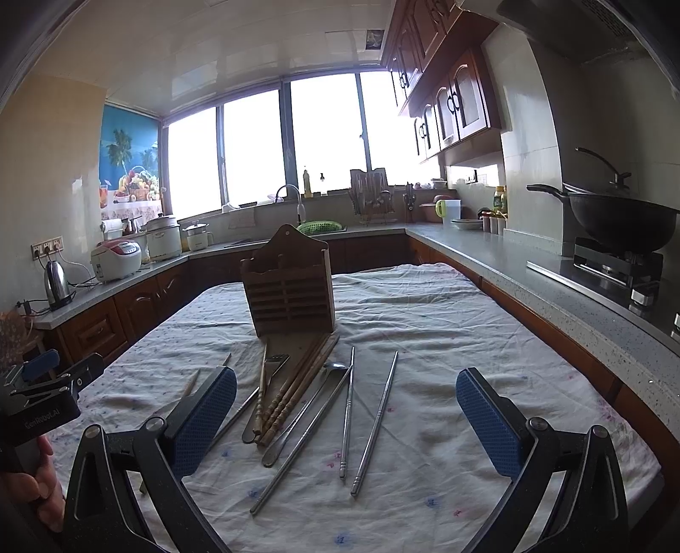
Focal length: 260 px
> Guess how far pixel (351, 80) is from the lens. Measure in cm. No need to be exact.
The camera is 175 cm from pixel (351, 80).
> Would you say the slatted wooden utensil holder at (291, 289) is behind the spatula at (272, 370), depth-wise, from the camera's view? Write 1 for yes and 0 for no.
1
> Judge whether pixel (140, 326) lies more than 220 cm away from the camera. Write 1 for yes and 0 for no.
0
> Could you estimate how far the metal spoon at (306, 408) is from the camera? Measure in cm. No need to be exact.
The camera is 26 cm from the metal spoon at (306, 408).
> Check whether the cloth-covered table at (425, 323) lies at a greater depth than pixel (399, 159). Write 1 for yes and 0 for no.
0
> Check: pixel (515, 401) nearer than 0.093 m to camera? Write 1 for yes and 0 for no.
0
